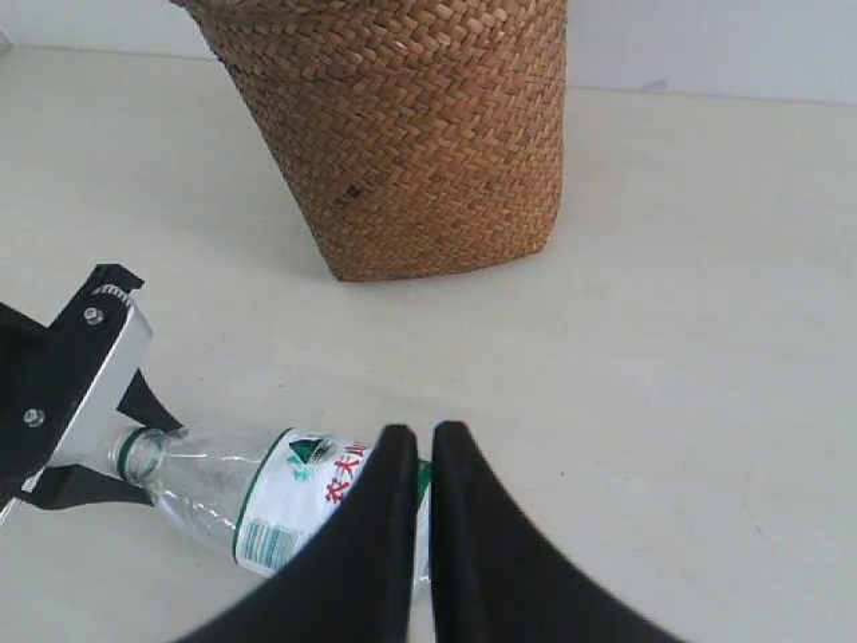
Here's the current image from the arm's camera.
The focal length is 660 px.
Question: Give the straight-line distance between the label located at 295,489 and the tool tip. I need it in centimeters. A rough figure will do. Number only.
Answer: 23

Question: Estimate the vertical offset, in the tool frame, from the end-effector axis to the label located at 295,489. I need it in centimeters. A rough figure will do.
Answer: 14 down

